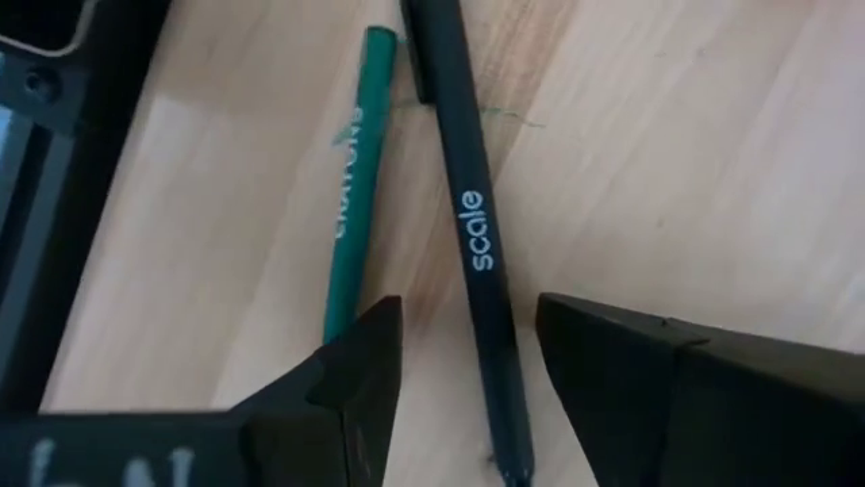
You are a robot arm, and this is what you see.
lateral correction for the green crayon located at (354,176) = left
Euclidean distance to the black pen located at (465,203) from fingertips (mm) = 29
